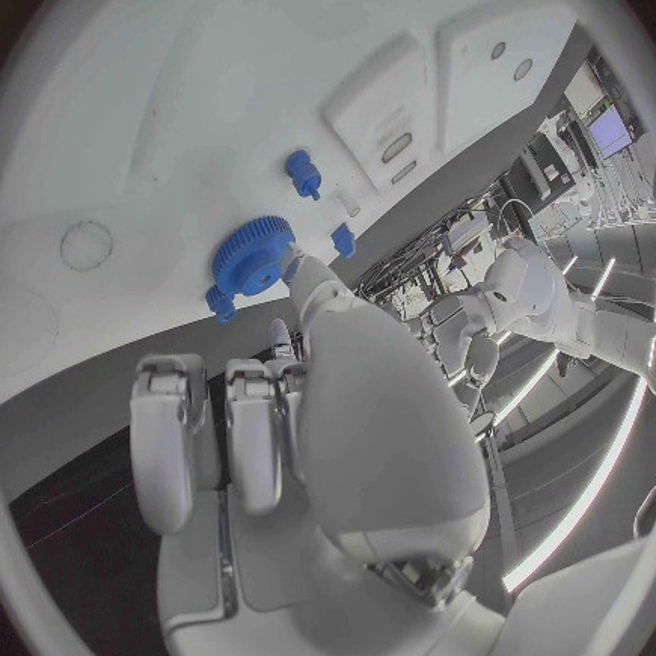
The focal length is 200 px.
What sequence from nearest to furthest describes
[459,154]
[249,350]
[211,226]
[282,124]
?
[282,124]
[211,226]
[459,154]
[249,350]

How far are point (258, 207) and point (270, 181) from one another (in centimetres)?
1.6

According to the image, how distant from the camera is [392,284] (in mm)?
681

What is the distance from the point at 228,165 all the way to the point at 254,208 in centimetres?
3.3

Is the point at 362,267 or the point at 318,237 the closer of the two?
the point at 318,237

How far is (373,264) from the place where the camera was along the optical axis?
0.503 meters

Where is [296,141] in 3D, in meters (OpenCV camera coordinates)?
(-0.015, -0.071, 0.081)

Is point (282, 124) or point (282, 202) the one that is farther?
point (282, 202)

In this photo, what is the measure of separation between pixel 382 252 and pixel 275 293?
0.974 ft

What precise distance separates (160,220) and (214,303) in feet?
0.254

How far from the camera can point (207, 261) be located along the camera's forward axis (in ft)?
0.371

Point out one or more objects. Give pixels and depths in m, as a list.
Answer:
- gear (249, 257): 0.119 m

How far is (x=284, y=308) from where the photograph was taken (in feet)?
1.105

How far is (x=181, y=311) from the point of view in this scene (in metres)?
0.135

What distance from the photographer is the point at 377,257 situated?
0.462m

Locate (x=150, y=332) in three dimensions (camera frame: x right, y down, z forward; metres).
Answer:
(-0.136, 0.001, 0.121)

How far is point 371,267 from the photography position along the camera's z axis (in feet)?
1.763

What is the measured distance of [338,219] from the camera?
17.8cm
